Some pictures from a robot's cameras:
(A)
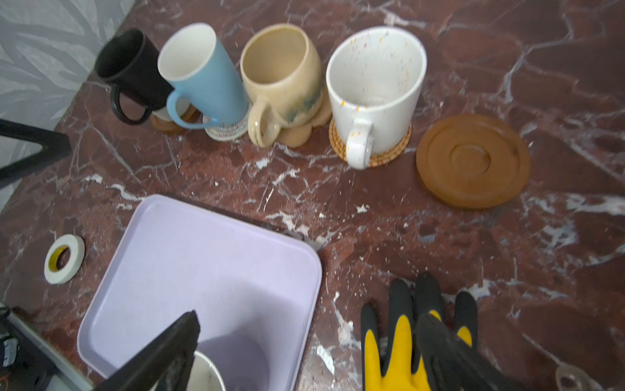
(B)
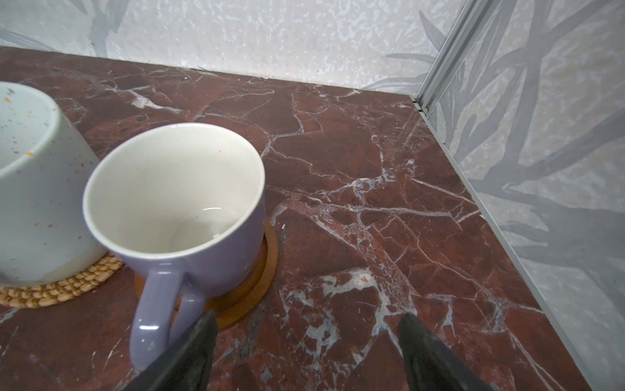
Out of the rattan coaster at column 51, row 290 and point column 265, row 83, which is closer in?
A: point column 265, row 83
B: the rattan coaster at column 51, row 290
B

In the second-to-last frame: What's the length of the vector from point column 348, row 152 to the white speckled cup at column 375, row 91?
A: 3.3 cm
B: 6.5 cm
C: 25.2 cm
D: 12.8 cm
D

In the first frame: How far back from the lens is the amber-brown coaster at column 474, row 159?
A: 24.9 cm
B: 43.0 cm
A

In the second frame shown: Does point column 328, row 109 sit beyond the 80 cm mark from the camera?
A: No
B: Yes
A

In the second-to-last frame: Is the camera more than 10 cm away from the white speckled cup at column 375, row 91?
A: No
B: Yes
B

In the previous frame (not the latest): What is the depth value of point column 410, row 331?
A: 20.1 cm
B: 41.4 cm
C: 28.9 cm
A

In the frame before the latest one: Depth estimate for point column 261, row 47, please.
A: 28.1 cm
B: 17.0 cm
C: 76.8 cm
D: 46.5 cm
A

